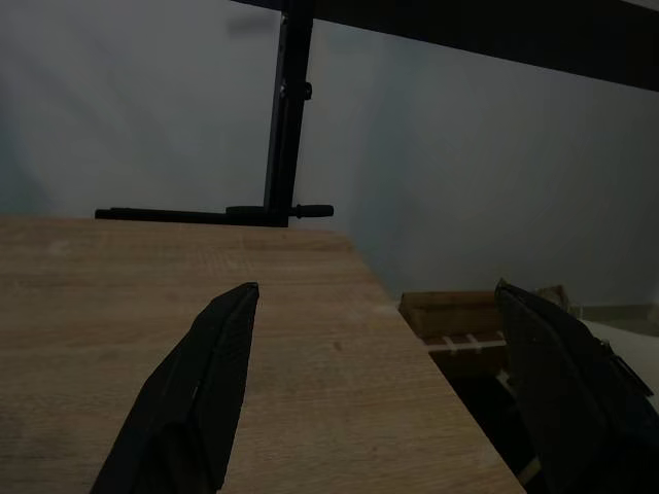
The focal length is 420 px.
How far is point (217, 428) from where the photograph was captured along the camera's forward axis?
75mm

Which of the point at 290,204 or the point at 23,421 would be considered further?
the point at 290,204

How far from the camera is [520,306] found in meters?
0.095

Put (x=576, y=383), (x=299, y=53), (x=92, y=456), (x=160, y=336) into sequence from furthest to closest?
(x=299, y=53), (x=160, y=336), (x=92, y=456), (x=576, y=383)

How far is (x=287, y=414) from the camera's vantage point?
31.2cm

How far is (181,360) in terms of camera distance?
0.073 meters

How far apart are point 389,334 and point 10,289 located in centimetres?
36.4

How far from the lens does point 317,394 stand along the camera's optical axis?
336mm

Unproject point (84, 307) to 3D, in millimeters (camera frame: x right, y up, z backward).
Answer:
(-226, -62, -382)

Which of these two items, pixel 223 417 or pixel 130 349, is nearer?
pixel 223 417

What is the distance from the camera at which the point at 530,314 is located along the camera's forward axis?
0.295 feet

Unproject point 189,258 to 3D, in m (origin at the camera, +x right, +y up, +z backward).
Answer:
(-0.166, -0.022, -0.493)

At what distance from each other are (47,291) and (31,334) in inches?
2.58

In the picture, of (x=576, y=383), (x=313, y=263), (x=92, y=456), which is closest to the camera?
(x=576, y=383)

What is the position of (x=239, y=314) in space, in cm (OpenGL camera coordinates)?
(-2.0, -1.6, -8.9)

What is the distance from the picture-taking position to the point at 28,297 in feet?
1.248

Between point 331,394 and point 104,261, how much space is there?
293 mm

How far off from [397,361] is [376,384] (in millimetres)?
42

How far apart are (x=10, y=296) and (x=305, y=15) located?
712 mm

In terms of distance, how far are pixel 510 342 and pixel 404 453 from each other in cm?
23.7

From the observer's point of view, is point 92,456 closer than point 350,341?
Yes

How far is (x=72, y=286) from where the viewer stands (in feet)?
1.336

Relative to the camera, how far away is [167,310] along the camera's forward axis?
39.9 centimetres
